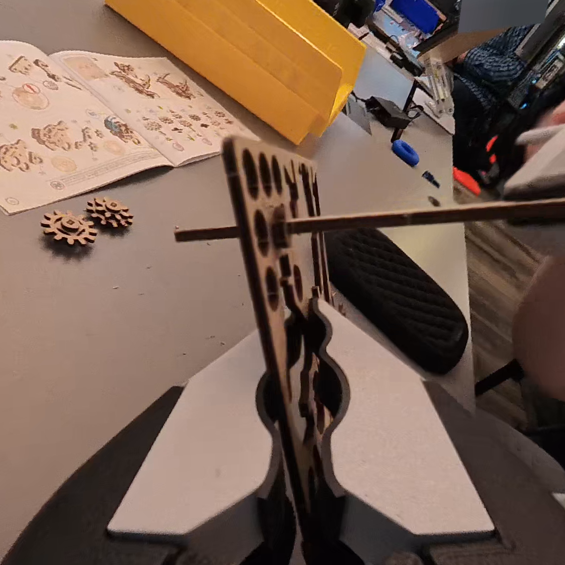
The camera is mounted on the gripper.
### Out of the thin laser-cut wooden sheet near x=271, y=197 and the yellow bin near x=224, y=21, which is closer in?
thin laser-cut wooden sheet

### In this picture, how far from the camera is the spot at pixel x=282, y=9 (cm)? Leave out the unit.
65.1

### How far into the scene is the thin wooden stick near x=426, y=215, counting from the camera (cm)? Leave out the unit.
9.6

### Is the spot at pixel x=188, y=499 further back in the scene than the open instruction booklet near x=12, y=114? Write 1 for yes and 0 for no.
0

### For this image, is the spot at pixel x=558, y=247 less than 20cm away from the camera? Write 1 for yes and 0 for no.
1

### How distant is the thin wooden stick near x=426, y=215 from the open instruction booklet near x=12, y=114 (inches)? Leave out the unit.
12.9

